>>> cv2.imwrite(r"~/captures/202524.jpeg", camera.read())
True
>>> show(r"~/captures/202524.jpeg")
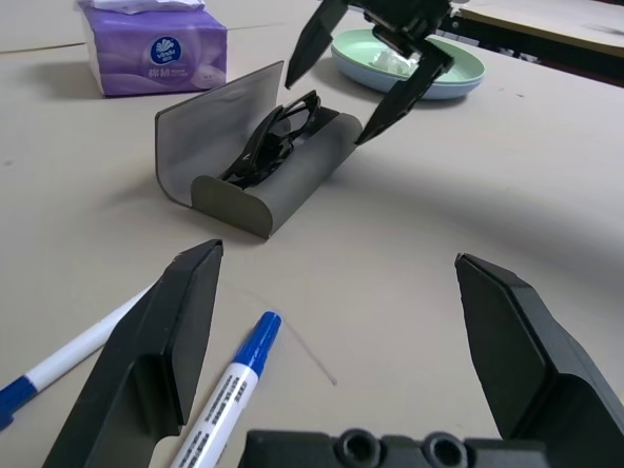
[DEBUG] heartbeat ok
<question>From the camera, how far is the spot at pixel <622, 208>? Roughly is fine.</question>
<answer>35 cm</answer>
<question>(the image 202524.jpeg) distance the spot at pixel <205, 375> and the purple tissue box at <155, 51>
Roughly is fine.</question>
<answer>32 cm</answer>
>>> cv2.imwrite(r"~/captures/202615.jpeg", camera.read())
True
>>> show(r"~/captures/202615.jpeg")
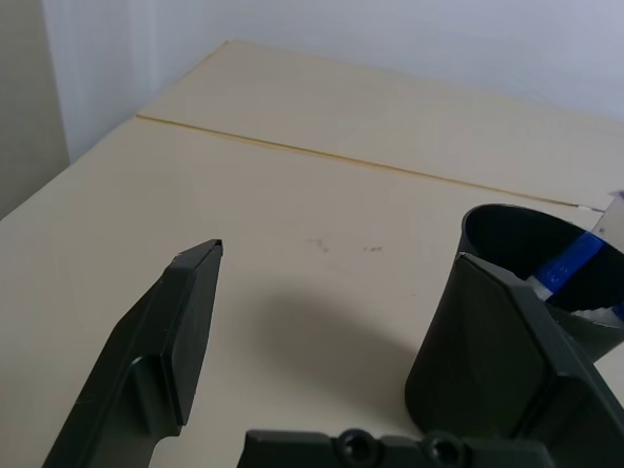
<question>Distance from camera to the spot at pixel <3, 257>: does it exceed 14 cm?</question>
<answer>yes</answer>
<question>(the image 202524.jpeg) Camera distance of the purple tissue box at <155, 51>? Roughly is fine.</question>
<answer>38 cm</answer>
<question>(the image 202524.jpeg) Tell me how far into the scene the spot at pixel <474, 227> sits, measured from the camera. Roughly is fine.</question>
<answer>30 cm</answer>
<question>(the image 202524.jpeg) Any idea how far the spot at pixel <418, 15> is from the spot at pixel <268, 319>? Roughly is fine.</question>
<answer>23 cm</answer>
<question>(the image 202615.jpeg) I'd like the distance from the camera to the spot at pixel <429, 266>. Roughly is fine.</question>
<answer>36 cm</answer>
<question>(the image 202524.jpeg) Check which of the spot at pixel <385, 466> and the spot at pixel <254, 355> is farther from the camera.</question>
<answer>the spot at pixel <254, 355></answer>
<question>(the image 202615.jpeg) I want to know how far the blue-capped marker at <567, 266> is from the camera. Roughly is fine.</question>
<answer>20 cm</answer>
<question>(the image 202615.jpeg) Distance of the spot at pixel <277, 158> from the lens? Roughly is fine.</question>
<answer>47 cm</answer>
